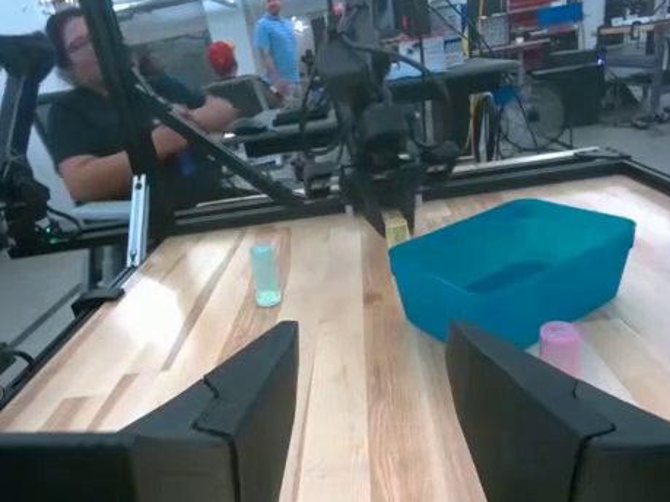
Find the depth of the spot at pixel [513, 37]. about 3.19 m
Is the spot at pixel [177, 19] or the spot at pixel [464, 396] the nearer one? the spot at pixel [464, 396]
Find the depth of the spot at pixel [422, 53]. about 1.34 m
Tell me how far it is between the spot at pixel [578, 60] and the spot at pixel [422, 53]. about 2.45 m
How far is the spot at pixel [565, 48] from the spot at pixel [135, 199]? about 3.43 m
